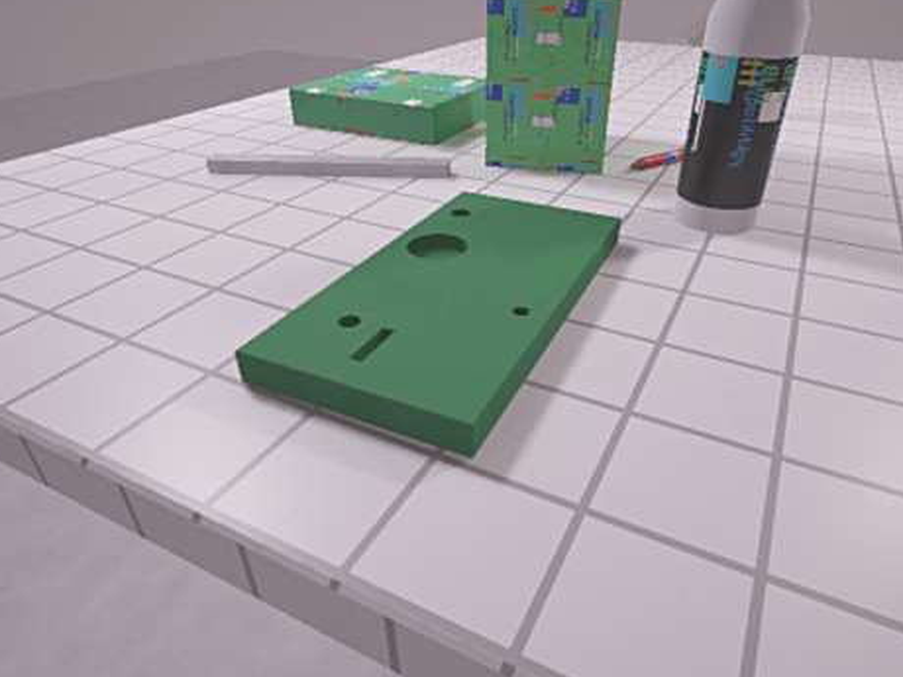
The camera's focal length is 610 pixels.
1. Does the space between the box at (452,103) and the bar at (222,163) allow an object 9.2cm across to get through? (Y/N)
N.
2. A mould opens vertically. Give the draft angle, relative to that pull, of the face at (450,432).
0°.
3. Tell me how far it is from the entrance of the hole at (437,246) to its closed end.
0.8cm.
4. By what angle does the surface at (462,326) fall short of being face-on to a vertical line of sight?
0°.
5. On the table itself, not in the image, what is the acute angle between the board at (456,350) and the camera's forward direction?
28°.
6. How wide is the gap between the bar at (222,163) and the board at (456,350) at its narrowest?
6.6cm.
